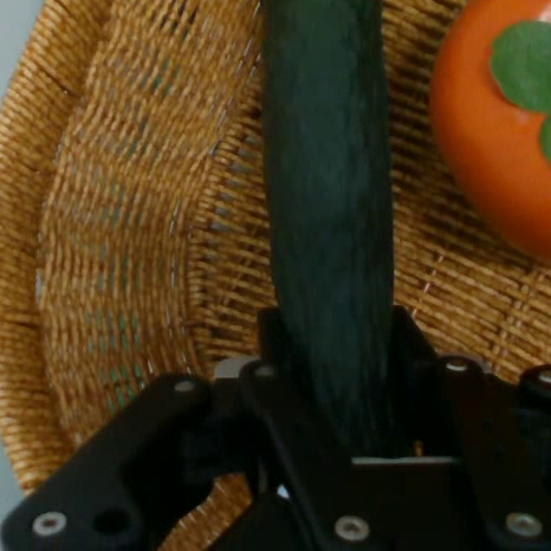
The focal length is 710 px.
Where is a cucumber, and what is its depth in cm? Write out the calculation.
Position in the image: (326, 101)
Endpoints: (271, 222), (391, 217)
Size in pixels = √((391 - 271)² + (222 - 217)²) = 120 px
True size ≈ 2.9 cm
Distance = focal length × true size / size in pixels = 710 × 2.9 / 120 = 17.2 cm
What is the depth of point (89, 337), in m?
0.25
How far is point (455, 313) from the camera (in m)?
0.24
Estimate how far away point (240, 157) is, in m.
0.27
